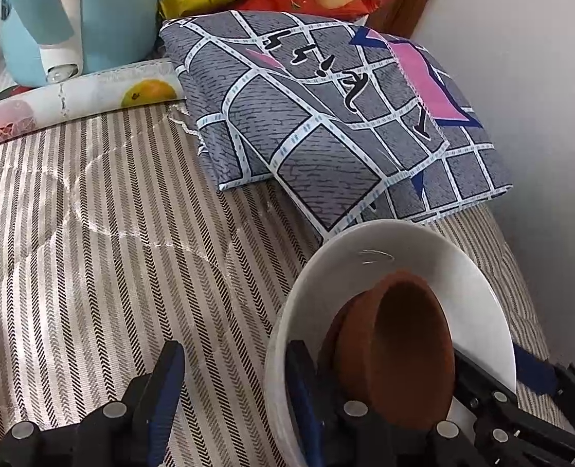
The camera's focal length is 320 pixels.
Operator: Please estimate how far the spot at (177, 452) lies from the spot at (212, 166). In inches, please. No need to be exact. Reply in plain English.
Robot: Taking depth into account, the spot at (177, 452) and the spot at (212, 166) are 6 inches apart.
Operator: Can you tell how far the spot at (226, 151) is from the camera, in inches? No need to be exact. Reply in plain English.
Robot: Looking through the camera, the spot at (226, 151) is about 7 inches away.
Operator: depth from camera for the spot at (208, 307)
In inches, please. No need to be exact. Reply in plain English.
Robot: Along the camera's viewing axis, the spot at (208, 307) is 6 inches out.
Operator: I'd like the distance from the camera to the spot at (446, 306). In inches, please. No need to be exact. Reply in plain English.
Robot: The range from the camera to the spot at (446, 306) is 6 inches.
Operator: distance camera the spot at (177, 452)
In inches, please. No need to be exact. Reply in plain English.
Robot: Relative to the camera, the spot at (177, 452) sits at a depth of 4 inches.
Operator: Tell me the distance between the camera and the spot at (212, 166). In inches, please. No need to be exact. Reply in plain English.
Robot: The estimated depth of the spot at (212, 166) from the camera is 7 inches.
